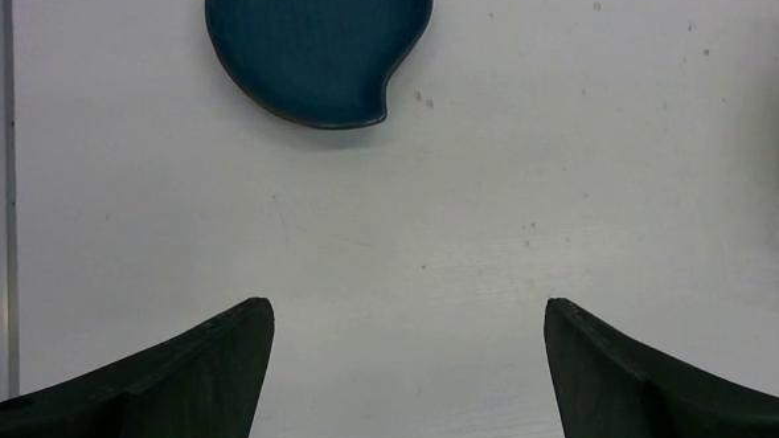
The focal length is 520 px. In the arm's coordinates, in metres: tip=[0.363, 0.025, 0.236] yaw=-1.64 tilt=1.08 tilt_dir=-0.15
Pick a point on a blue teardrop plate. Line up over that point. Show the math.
Blue teardrop plate: pixel (319, 39)
Going straight down, the gripper lands at: (373, 335)
Error right in the image ≈ -0.045 m
Error up in the image ≈ 0.210 m
Image right, in the arm's axes = (cos(yaw), sin(yaw)) = (cos(-1.64), sin(-1.64)) = (-0.069, -0.998)
Image up, in the arm's axes = (-sin(yaw), cos(yaw)) = (0.998, -0.069)
Move = error right × image right + error up × image up = -0.045 × (-0.069, -0.998) + 0.210 × (0.998, -0.069) = (0.213, 0.030) m
Goal = tip + move = (0.363, 0.025) + (0.213, 0.030) = (0.576, 0.055) m
Distance to move = √(0.213² + 0.030²) = 0.215 m
Already lined up (within 0.02 m)? 0.215 ≥ 0.02, so no
